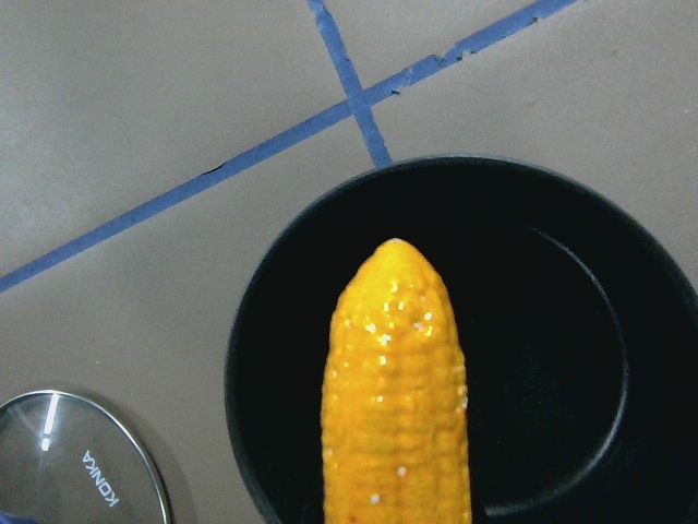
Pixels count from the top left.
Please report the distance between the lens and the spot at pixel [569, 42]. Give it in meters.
0.255 m or so.
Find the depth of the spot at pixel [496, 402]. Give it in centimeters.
Roughly 25.6 cm from the viewpoint.
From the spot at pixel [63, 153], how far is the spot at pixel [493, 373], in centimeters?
I get 31.0 cm.
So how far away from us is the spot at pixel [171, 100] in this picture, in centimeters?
Around 32.0 cm.
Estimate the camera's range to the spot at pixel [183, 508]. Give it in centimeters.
Somewhere near 31.0 cm.
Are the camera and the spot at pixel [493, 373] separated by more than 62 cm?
nope
